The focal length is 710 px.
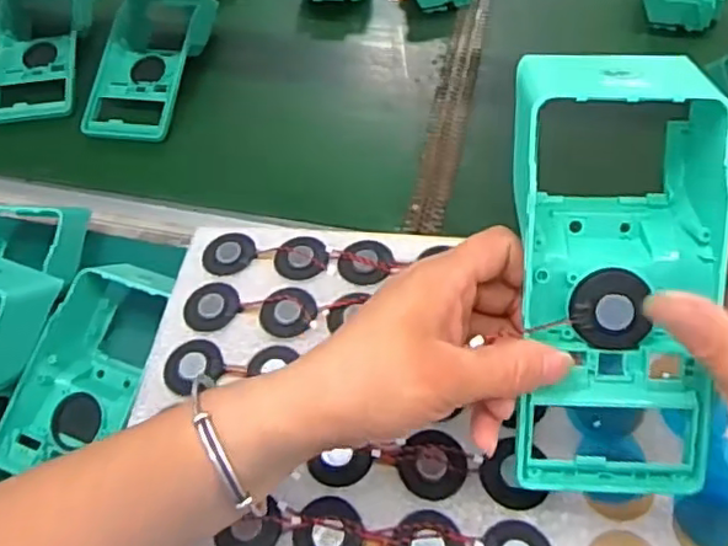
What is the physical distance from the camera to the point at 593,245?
32.2 cm

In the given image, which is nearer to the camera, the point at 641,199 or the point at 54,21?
the point at 641,199

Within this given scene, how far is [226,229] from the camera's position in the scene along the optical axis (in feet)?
1.574

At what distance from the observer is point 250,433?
0.946 ft

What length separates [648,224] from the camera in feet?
1.062

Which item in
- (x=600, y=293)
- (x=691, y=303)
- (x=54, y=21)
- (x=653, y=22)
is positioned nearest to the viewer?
(x=691, y=303)

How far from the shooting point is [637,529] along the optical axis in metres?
0.359

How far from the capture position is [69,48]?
697 mm

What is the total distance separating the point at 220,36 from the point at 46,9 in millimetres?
237

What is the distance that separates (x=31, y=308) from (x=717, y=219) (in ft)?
1.314

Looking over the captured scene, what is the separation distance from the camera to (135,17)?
2.317ft

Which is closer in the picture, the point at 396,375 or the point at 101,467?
the point at 396,375

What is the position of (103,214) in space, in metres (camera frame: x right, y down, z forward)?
(-0.218, -0.051, 0.595)

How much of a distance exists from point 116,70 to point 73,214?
0.190 metres

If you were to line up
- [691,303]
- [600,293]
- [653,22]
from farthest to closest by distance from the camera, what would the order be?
[653,22], [600,293], [691,303]

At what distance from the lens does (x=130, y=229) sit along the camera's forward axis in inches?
23.33

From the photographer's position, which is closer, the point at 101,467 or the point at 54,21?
the point at 101,467

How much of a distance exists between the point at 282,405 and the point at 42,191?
42.2 centimetres

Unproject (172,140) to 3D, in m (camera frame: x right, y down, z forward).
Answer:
(-0.179, -0.126, 0.656)

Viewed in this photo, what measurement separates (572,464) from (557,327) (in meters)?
0.060

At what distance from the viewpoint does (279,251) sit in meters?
0.462

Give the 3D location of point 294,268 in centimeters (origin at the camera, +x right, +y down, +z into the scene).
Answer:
(-4.4, -0.5, 45.3)

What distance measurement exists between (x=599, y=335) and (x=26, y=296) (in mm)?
348
